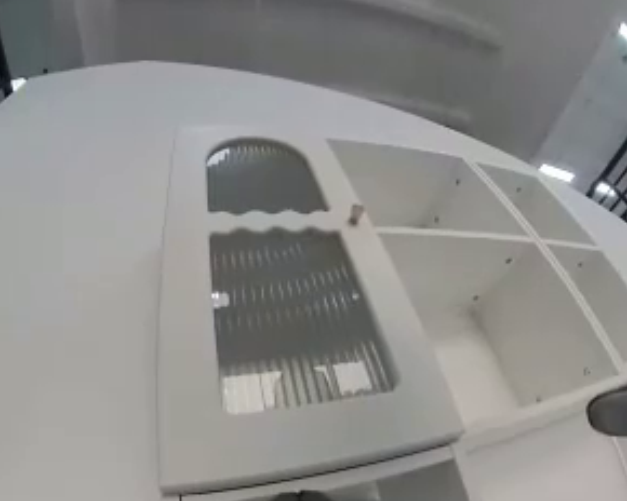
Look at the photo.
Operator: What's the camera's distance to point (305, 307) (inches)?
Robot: 14.2 in.
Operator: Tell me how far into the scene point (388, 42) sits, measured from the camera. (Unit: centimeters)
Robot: 468.2 cm.
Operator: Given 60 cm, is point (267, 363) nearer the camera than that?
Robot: Yes.
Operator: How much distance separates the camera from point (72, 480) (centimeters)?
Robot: 33.7 cm.
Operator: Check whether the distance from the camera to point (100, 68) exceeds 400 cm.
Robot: No.
